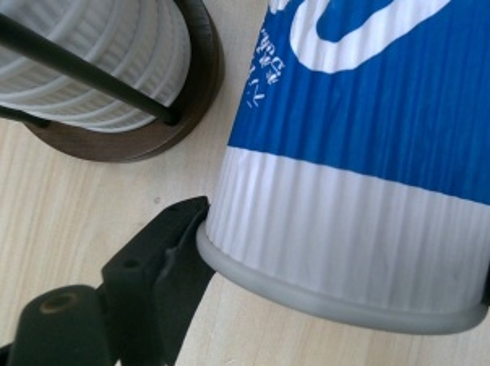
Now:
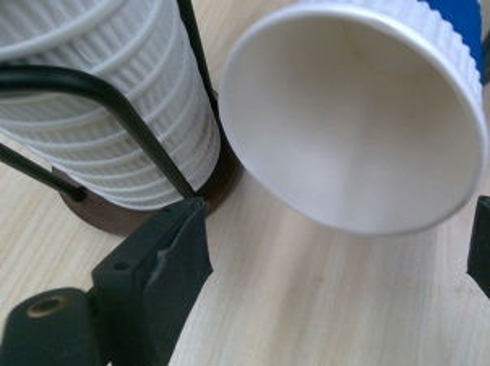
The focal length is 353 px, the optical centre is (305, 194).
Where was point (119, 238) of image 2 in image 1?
[100, 165]
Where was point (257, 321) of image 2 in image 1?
hidden
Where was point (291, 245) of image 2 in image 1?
hidden
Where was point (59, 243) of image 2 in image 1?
[39, 174]
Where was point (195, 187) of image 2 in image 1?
[167, 100]
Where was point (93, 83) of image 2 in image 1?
moved
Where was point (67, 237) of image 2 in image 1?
[46, 166]
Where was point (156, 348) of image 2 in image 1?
on the gripper
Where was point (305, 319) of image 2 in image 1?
hidden
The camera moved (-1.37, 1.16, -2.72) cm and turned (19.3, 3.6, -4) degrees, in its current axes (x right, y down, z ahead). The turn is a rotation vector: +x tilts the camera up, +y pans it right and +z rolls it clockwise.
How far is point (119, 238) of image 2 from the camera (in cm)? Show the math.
Same point in image 1: (100, 165)
Lens distortion: small
With the camera's turn undone = (100, 165) rotated by (-19.3, -3.6, 4) degrees = (62, 271)
Parallax in x = 62 − 119 = -57 px
Pixels from centre = 62 − 305 = -243 px
Depth = (focal length × move right − pixels from centre × move ahead) / parallax = (353 × (-1.37) − (-243) × (-2.72)) / (-57) = (-483.61 − 660.96) / (-57) = -1144.57 / (-57) = 20.1 cm
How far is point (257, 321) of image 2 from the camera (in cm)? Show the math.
Same point in image 1: hidden, so can't triangulate
Depth by eye ≈ 19.2 cm
